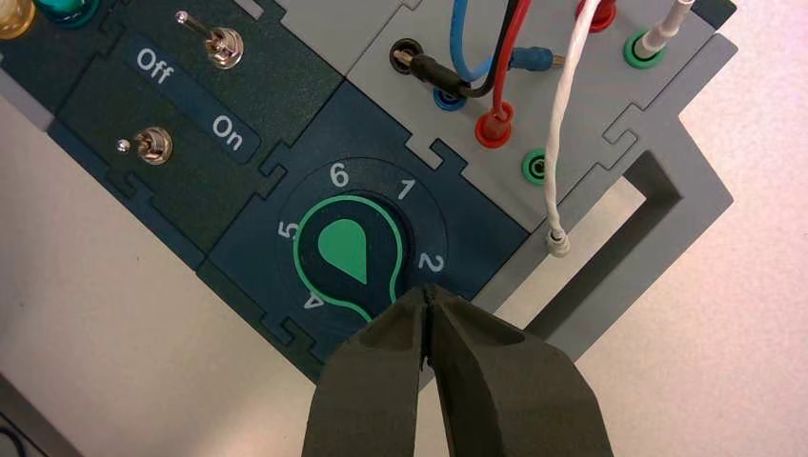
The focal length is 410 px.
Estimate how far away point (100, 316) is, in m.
0.29
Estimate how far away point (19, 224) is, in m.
0.29
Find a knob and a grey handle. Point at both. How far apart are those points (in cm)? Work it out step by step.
Knob: at (348, 251), depth ≈ 15.1 cm
Grey handle: at (667, 204), depth ≈ 15.6 cm
Offset in the image plane ≈ 12.4 cm
Depth offset = 15.6 - 15.1 = 0.5 cm
Distance = √(offset in the image plane² + depth offset²) = √(12.4² + 0.5²) = 12.4 cm
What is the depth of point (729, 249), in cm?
22.8
